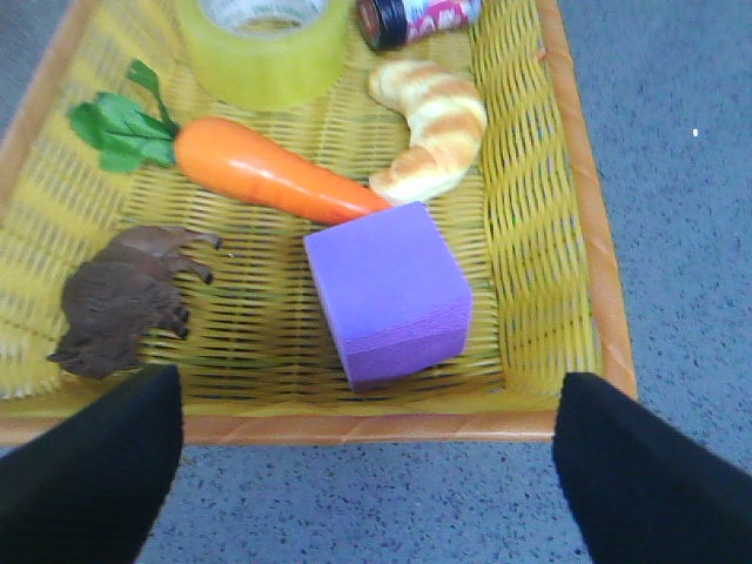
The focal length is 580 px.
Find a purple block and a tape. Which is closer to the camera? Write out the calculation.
Purple block: at (395, 296), depth: about 24.3 cm
Tape: at (262, 53), depth: about 34.3 cm
Compare the depths: 24.3 < 34.3
Closer to the camera: purple block
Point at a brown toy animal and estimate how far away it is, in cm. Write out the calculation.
Pixel: (121, 294)
Opposite edges: (66, 284), (188, 315)
Apparent span = sqrt((188 - 66)^2 + (315 - 284)^2) = 126 px
Actual span: about 6.0 cm
Depth = focal length * actual span / apparent span = 580 * 6.0 / 126 = 27.6 cm
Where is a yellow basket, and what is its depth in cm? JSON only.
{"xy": [523, 223], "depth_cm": 31.3}
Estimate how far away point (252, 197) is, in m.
0.32
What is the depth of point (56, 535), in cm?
7.0
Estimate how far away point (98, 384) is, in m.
0.27
